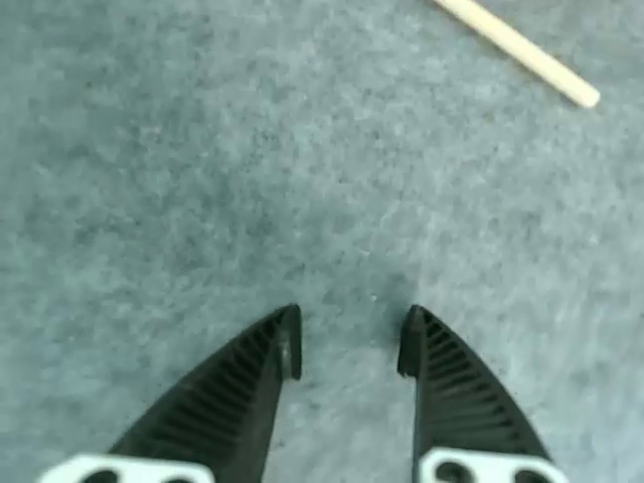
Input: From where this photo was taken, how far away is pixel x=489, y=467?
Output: 7.6 cm
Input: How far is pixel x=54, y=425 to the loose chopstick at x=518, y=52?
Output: 17.5 cm
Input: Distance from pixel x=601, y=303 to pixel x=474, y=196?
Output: 5.6 cm
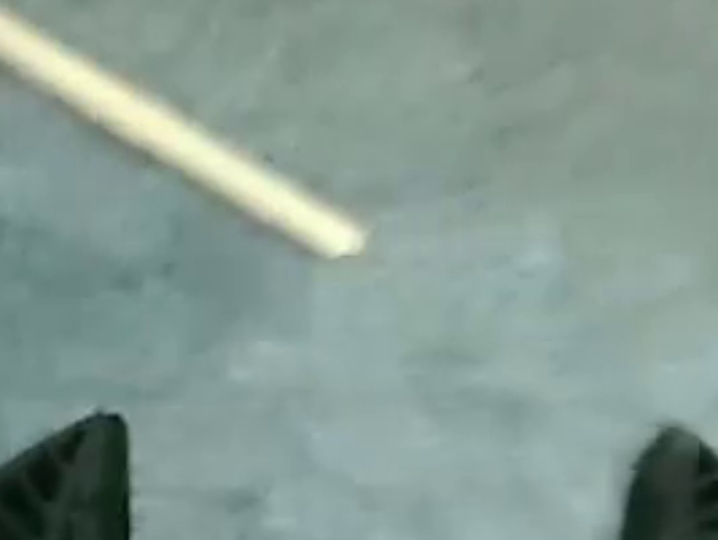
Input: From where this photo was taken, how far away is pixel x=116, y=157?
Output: 18.1 cm
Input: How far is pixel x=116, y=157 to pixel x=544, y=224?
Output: 7.2 cm
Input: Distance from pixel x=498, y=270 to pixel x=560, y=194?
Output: 1.9 cm
